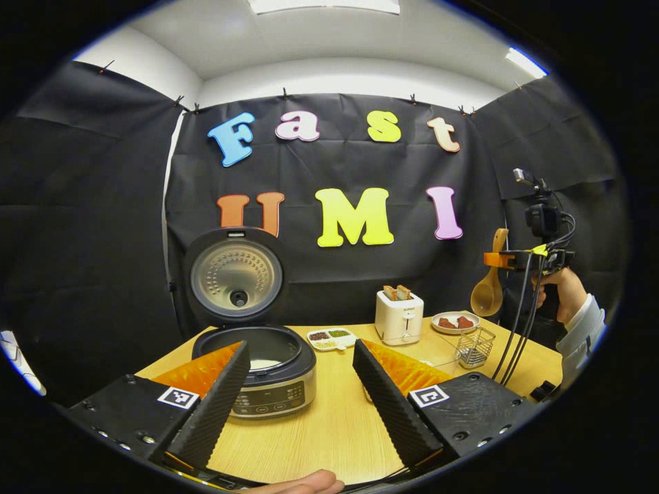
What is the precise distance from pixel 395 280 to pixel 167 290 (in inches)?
41.49

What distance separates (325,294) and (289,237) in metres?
0.312

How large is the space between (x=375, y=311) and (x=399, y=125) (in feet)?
3.452

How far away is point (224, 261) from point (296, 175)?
0.660 m

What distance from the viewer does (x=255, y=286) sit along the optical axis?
1.497 feet

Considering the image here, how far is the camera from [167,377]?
68mm

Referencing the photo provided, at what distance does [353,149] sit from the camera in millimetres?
928

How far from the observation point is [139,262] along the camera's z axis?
2.212 feet

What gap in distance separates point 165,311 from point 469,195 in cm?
158.8

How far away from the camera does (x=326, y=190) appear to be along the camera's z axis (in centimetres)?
92.8

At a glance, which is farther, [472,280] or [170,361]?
[472,280]

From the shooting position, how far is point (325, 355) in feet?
1.815

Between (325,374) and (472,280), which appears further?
(472,280)

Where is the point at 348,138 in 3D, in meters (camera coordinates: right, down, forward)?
(0.101, -0.589, 0.928)

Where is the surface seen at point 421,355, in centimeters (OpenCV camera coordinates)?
(26.3, 33.3, 49.8)

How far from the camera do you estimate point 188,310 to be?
0.860m

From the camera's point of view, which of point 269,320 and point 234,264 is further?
point 269,320

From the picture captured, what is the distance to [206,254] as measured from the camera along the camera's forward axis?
374mm

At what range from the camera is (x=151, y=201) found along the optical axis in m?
0.734

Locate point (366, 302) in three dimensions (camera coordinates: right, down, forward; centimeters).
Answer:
(16.6, 27.1, 91.8)

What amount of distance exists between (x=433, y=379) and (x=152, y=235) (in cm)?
108.6
